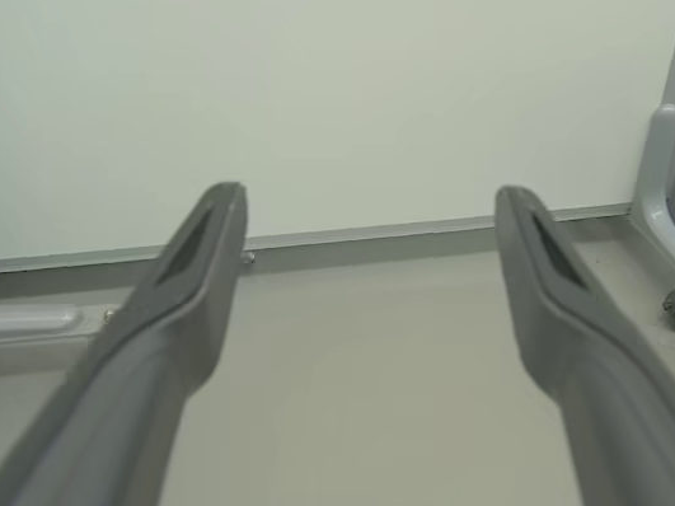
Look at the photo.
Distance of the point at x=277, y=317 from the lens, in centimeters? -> Around 83.8 cm
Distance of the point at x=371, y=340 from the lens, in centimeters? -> Around 80.5 cm
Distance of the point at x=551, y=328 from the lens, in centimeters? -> Around 8.5 cm
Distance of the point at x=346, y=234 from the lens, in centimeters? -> Around 86.2 cm
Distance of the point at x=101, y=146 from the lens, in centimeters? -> Around 73.5 cm
